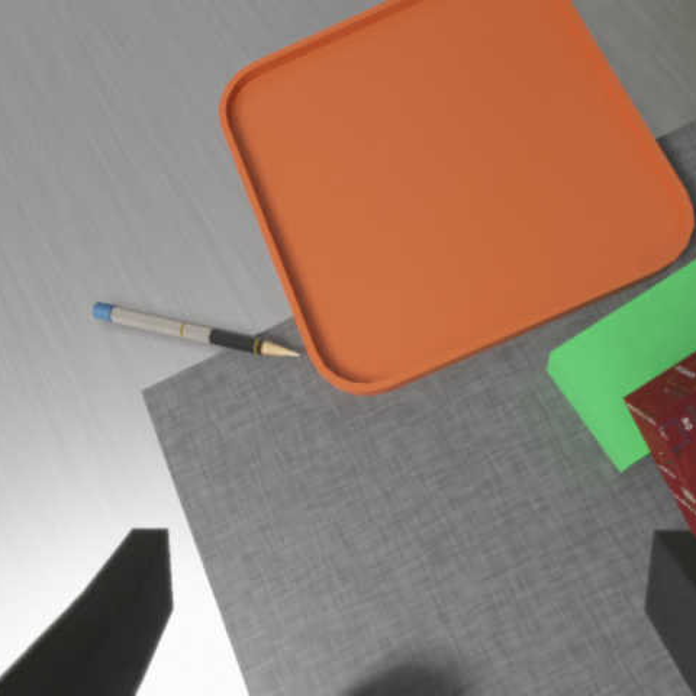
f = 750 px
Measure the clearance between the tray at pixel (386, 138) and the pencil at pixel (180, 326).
~0.5 cm.

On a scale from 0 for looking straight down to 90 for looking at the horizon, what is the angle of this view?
~19 deg.

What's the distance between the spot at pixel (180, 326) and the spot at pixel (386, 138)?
~15.9 cm.

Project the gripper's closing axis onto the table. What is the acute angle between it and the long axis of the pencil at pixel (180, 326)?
~15 deg.

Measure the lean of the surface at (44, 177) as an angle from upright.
~90 deg.

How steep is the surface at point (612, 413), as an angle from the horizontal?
~0 deg.

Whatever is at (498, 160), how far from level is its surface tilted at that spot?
~0 deg.

